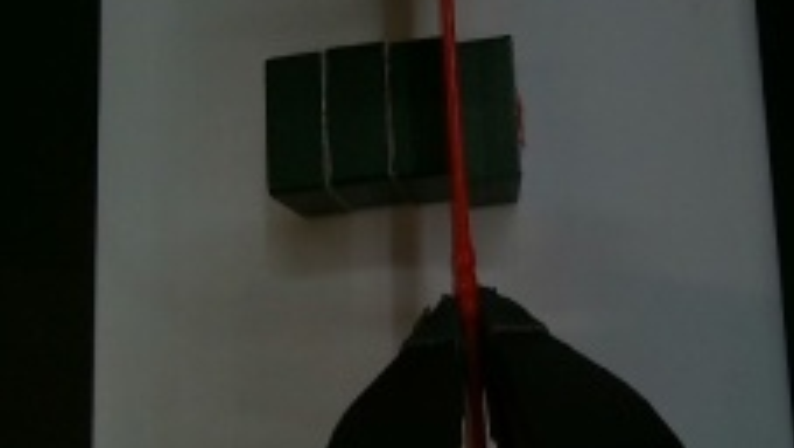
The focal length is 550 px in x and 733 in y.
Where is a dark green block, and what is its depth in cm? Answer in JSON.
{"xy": [355, 75], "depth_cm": 15.8}
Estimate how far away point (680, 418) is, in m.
0.18
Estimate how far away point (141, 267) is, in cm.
19.3
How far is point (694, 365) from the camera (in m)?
0.18
